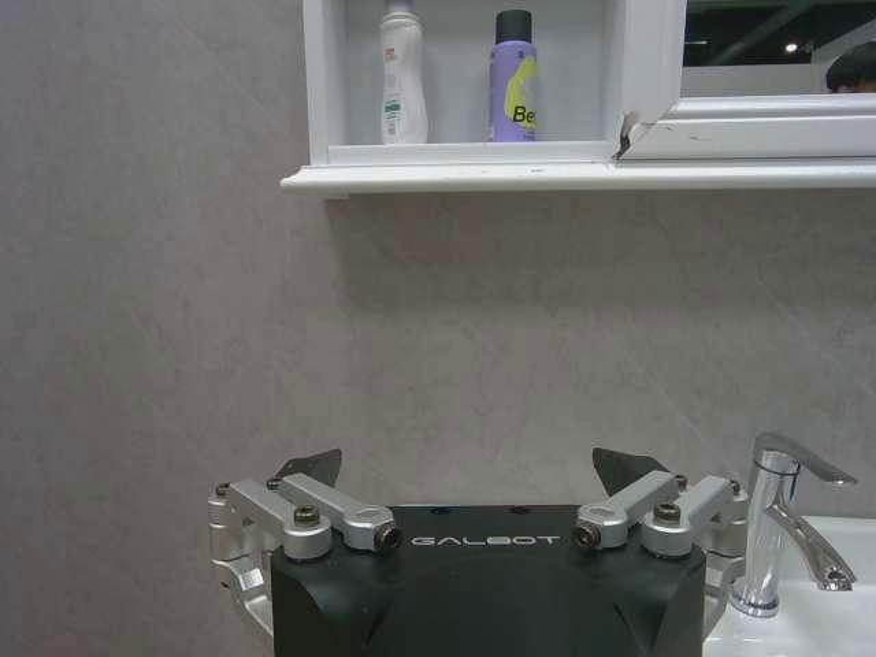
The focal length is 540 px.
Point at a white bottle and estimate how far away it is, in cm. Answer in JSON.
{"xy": [403, 108], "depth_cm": 50.9}
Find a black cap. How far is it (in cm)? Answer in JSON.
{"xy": [515, 21], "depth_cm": 49.2}
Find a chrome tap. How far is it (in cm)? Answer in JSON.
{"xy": [780, 457], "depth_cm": 51.8}
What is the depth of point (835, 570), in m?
0.448
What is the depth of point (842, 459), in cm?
61.2
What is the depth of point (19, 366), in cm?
68.3
